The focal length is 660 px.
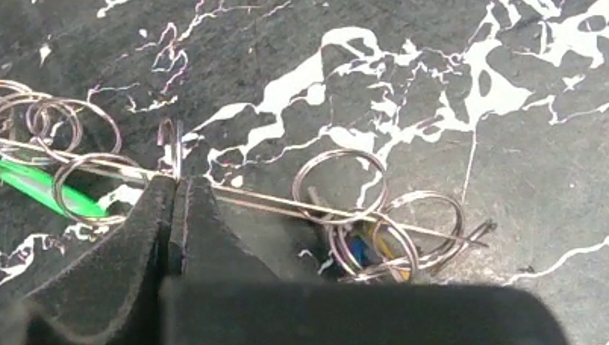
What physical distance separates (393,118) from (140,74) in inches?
3.87

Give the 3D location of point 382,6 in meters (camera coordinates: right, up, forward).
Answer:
(0.029, 0.063, 0.250)

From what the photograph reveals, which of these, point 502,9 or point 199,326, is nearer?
point 199,326

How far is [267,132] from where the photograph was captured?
9.63 inches

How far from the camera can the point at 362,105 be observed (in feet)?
0.800

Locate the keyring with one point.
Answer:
(382, 197)

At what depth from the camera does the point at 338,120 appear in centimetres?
24.3

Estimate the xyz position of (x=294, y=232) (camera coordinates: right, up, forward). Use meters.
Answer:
(-0.004, -0.021, 0.238)

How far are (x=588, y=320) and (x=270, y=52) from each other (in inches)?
5.49

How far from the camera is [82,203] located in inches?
9.55

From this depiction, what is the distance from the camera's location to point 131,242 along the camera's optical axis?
10.0 cm

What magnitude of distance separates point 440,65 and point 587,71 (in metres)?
0.049

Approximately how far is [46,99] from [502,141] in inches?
6.80

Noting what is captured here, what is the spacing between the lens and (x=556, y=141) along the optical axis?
237 mm

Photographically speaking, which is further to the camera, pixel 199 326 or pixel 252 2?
pixel 252 2

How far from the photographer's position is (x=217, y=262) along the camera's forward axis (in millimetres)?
93

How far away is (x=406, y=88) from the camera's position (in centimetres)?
24.4
